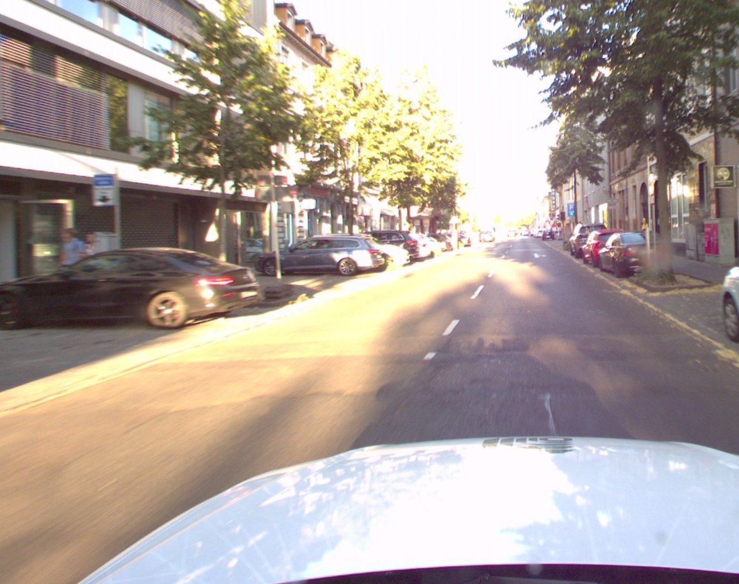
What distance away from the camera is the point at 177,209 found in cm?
2364

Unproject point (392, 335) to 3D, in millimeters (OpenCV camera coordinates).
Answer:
(435, 645, 8696)

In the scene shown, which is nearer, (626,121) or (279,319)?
(279,319)

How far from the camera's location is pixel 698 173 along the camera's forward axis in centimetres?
1852

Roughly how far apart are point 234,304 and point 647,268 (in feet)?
31.7

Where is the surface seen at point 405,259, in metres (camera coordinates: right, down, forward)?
(1.82, -1.49, 25.82)

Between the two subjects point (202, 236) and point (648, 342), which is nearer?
point (648, 342)

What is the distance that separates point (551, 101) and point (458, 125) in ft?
77.0

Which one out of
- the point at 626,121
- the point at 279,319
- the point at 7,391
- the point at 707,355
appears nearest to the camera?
the point at 707,355

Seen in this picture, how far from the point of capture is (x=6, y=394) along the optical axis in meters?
7.24

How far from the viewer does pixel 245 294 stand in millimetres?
11468

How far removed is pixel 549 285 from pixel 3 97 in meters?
14.2

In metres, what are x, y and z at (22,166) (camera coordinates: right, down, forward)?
(-8.02, -3.14, 15.96)

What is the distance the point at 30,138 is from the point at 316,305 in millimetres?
8496

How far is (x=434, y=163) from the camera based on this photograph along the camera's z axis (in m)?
35.3

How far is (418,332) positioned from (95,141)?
45.9 feet

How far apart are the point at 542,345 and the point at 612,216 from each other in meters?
35.5

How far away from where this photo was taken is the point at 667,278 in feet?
41.3

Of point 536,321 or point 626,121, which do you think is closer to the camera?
point 536,321

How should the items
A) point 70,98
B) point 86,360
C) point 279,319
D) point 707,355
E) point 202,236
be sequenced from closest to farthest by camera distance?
1. point 707,355
2. point 86,360
3. point 279,319
4. point 70,98
5. point 202,236

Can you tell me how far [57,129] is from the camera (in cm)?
1724

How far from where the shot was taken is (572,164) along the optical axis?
33326 mm

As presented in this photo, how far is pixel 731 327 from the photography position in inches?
256
